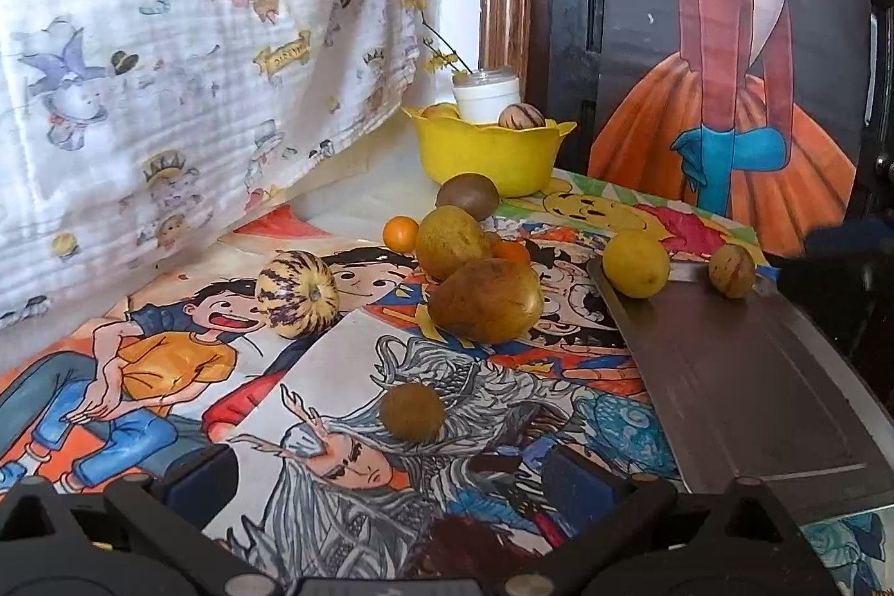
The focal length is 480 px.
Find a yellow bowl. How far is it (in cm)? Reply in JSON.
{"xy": [515, 161], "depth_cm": 50.2}
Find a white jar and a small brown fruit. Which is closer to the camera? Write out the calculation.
White jar: pixel (483, 94), depth ~ 49.1 cm
Small brown fruit: pixel (412, 410), depth ~ 20.9 cm
Compare the depths: 20.9 < 49.1
Closer to the camera: small brown fruit
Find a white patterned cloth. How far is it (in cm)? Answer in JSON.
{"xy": [101, 74], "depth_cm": 19.4}
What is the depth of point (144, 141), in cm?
23.5
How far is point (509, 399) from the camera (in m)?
0.246
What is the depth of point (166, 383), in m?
0.244
